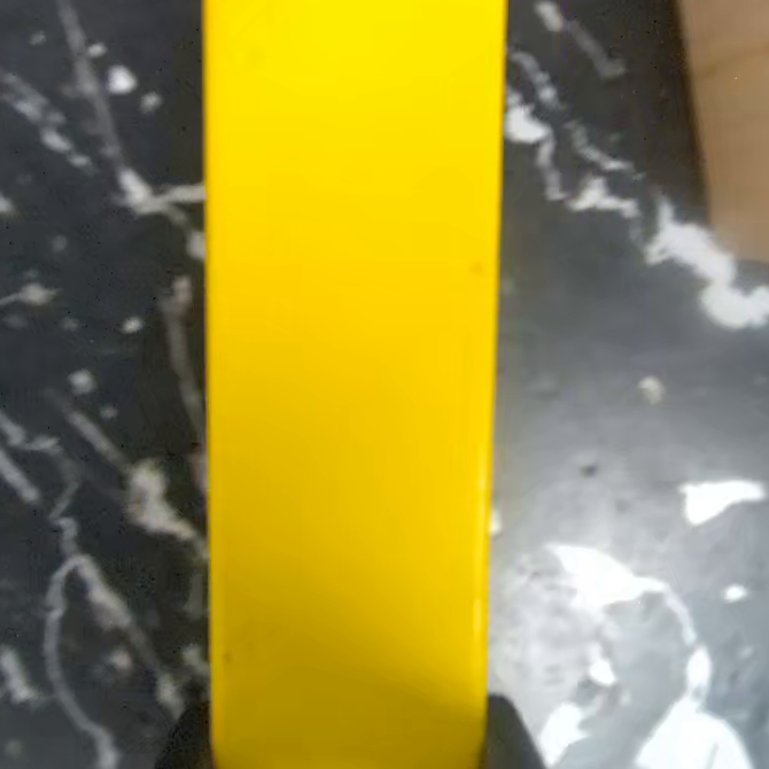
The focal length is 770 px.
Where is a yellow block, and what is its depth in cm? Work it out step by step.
Location: (356, 20)
Opposite edges: (209, 385), (493, 388)
Span in pixels = √((493 - 209)² + (388 - 385)²) = 284 px
Real span ≈ 2.7 cm
Distance = focal length · real span / span in pixels = 770 · 2.7 / 284 = 7.3 cm
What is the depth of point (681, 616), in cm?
10.1
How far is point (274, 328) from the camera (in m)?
0.073
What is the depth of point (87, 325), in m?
0.090
